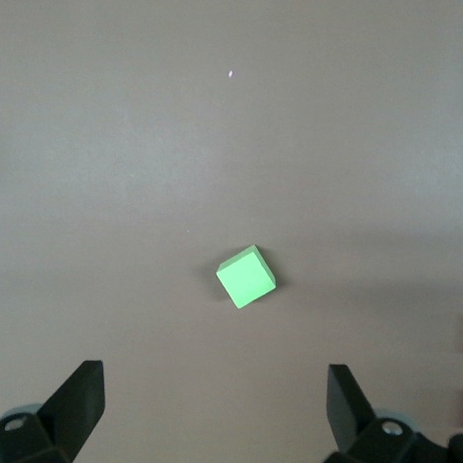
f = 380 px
[request] Report the distance the green cube at x=247, y=279 lies ahead of the fingertips along the gripper's heading.
[reply] 14.0in along the approach axis.
[request] Find the left/right offset of the green cube at x=247, y=279 relative to the tips of the gripper.
[reply] That's 0.8in right.
